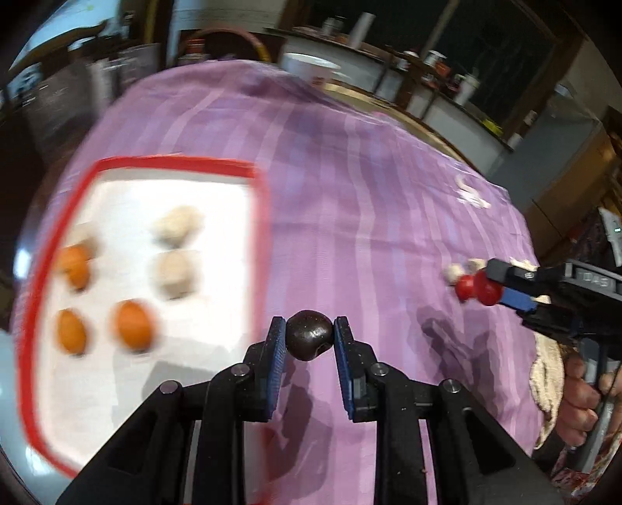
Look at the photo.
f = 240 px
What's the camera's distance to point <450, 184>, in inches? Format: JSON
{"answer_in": 17.0}
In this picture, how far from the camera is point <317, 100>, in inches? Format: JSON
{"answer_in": 15.8}
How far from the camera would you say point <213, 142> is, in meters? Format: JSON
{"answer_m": 0.254}
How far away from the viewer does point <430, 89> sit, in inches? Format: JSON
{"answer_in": 42.7}
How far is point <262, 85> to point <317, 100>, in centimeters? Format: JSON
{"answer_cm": 11.9}
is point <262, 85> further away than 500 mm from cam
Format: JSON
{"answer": false}
